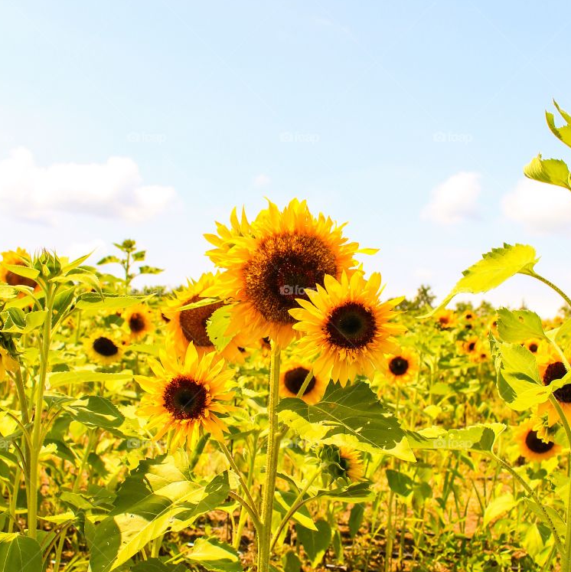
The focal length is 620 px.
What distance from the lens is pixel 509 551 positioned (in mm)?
3677

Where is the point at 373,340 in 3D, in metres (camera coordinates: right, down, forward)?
(0.24, 0.15, 1.72)

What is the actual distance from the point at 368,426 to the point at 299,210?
0.65 meters

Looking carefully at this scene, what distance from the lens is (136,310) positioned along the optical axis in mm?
4943

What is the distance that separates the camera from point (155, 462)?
180cm

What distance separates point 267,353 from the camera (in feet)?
7.31

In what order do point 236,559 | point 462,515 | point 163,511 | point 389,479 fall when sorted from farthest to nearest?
1. point 462,515
2. point 389,479
3. point 236,559
4. point 163,511

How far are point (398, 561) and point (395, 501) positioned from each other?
0.89 m

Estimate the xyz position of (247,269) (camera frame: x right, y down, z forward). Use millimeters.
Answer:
(-110, -46, 1795)

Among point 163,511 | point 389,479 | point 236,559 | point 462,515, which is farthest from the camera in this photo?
point 462,515

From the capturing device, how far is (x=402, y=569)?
3800 millimetres

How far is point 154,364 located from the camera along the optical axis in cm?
201

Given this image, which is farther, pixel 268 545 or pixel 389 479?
pixel 389 479

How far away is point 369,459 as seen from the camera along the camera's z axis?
3.39 m

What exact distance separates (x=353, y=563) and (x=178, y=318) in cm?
219

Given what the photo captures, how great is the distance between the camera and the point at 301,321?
65.1 inches

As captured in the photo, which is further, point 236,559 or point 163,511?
point 236,559

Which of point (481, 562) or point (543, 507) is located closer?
point (543, 507)

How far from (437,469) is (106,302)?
12.3 ft

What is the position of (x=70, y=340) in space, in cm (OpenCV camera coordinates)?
(-169, 43, 490)

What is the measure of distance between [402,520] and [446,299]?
8.85 feet

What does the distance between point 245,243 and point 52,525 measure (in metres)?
2.92

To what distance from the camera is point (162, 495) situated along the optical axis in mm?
1658
